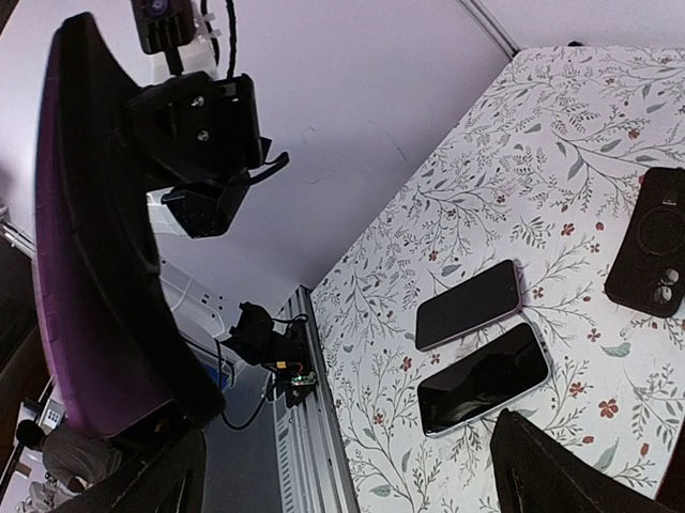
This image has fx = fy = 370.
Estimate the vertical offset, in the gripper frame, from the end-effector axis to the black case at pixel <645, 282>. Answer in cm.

Down 3.3 cm.

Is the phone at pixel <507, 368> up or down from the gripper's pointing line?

Down.

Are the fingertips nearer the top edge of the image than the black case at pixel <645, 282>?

No.

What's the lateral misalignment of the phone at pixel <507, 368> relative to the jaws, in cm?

Right 15.5 cm.

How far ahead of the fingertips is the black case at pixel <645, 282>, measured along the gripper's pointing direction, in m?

0.137 m.

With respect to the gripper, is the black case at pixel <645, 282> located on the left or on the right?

Right.

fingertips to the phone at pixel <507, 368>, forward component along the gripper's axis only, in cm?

17.3 cm.

